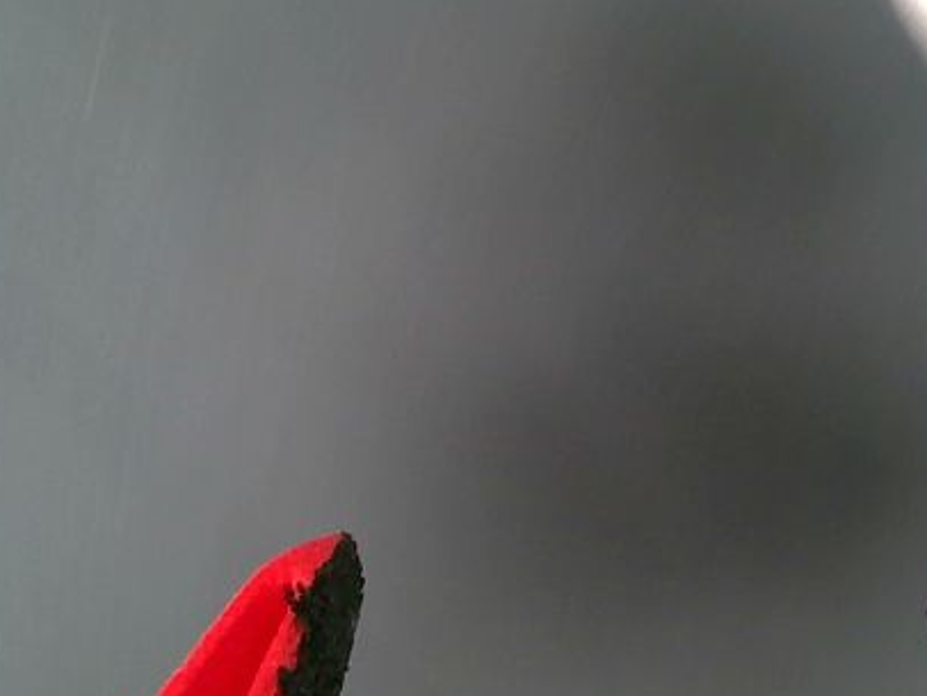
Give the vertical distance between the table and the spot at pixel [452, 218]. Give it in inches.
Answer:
Its height is 0.0 inches.
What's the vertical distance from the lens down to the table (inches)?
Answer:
The camera is at 5.8 inches.
